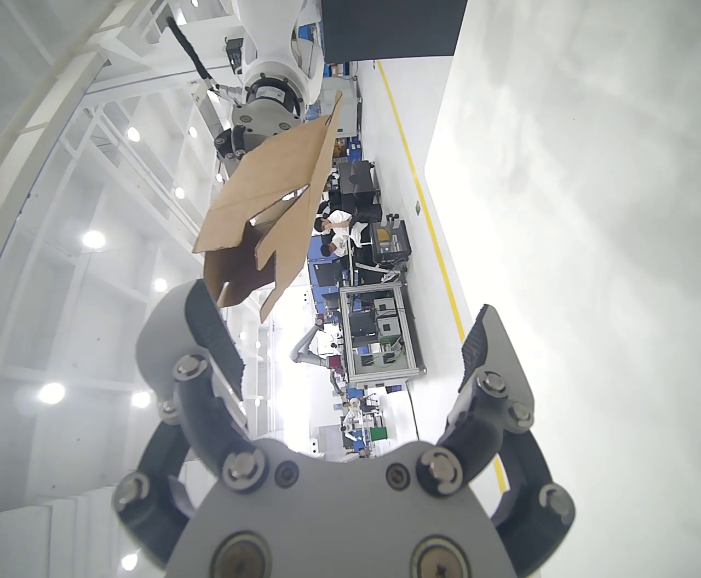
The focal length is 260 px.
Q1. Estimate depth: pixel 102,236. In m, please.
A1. 4.72

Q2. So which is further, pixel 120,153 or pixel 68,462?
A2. pixel 120,153

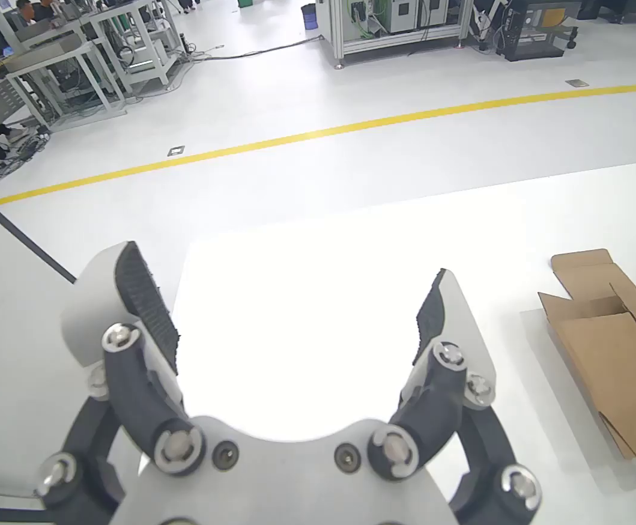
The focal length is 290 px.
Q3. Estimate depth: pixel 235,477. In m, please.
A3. 0.05

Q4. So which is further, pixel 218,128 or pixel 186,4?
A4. pixel 186,4

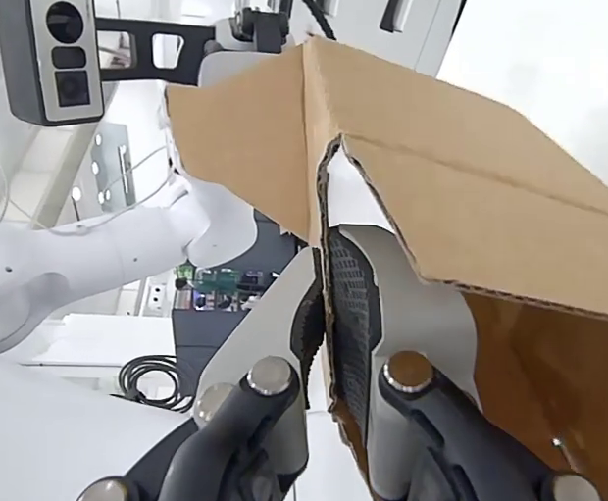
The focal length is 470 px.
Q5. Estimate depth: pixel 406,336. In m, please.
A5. 0.09

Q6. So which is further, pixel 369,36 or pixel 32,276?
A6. pixel 369,36

